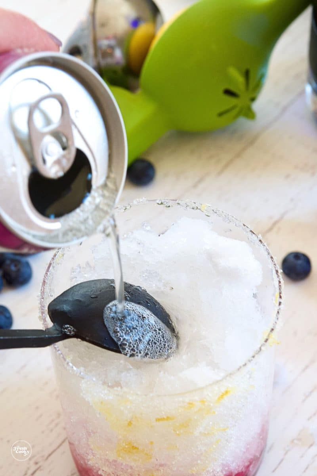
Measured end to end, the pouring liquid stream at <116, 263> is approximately 3.2 cm.
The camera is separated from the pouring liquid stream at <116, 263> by 28.8 cm.
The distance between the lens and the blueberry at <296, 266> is 39.2 cm.
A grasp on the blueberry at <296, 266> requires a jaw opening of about 1.3 cm.
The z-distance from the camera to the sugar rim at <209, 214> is 33.5 cm.
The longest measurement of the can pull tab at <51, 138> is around 2.5 cm.
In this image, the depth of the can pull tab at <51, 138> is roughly 25.5 cm.
